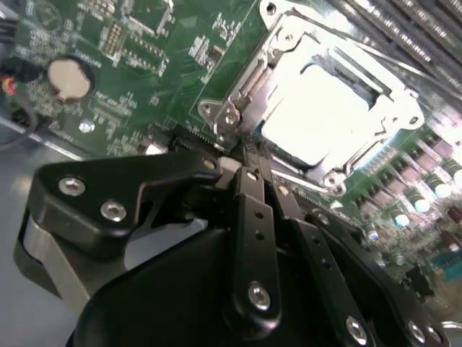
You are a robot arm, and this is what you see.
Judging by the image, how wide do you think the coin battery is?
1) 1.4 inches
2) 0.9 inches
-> 2
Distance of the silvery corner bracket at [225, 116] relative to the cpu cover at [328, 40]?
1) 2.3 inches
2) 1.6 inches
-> 1
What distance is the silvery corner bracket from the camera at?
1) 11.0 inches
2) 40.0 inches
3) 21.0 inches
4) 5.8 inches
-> 4
